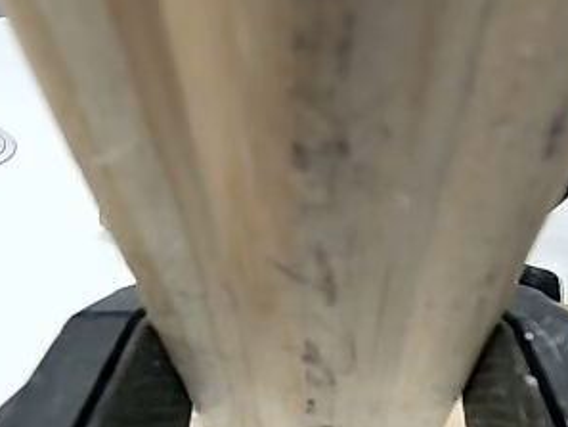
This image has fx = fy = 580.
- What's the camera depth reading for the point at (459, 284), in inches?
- 2.4 inches
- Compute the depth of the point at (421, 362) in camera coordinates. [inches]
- 2.7 inches
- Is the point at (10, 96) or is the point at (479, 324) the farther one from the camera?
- The point at (10, 96)
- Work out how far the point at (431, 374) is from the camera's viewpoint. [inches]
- 2.9 inches
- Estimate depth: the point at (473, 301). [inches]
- 2.4 inches
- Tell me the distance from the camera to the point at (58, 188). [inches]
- 12.7 inches
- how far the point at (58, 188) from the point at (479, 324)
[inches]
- 11.6 inches
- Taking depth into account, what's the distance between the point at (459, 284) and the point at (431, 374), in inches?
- 0.7 inches
